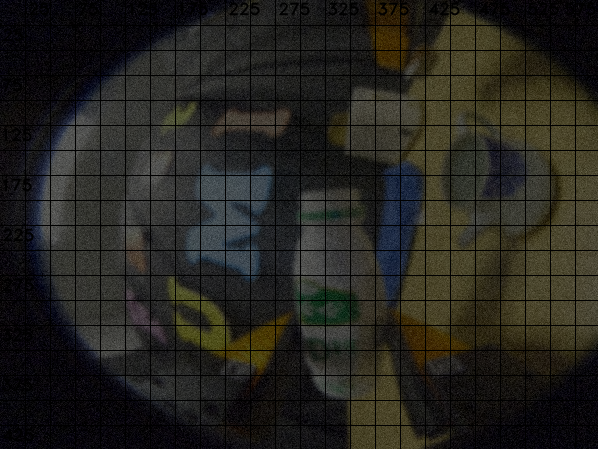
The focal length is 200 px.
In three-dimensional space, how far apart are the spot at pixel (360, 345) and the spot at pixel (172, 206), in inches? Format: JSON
{"estimate_in": 34.3}
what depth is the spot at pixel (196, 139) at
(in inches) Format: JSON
{"estimate_in": 28.3}
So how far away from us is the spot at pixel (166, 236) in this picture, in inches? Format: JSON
{"estimate_in": 28.4}
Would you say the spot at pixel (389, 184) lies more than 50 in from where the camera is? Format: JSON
{"estimate": false}
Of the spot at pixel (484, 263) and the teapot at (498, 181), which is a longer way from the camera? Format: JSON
{"estimate": "spot at pixel (484, 263)"}
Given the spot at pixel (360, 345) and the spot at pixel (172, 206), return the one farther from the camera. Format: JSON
{"estimate": "spot at pixel (172, 206)"}
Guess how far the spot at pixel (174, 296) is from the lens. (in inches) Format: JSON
{"estimate_in": 27.7}
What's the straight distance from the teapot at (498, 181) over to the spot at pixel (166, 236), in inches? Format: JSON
{"estimate_in": 37.4}
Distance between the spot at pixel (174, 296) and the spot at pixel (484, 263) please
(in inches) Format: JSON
{"estimate_in": 39.0}
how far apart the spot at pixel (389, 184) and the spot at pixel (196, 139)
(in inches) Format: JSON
{"estimate_in": 31.5}
